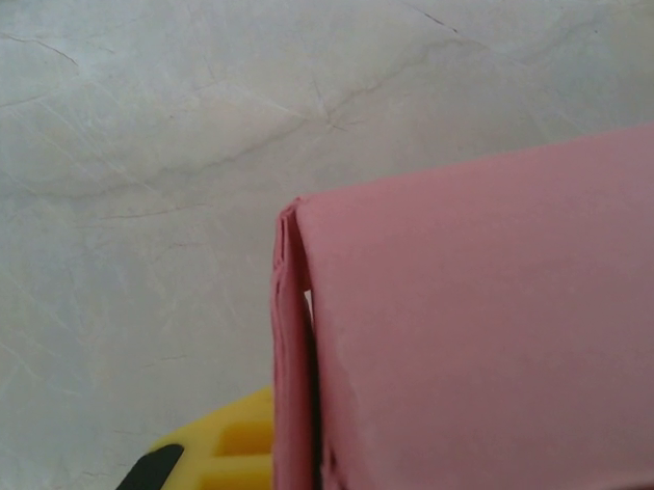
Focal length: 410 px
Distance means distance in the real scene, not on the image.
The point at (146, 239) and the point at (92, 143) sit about 5.2 cm from each other.
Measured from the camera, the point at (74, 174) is 16.5 cm away.
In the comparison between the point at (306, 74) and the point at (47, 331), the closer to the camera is the point at (47, 331).
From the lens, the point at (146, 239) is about 15.5 cm away.
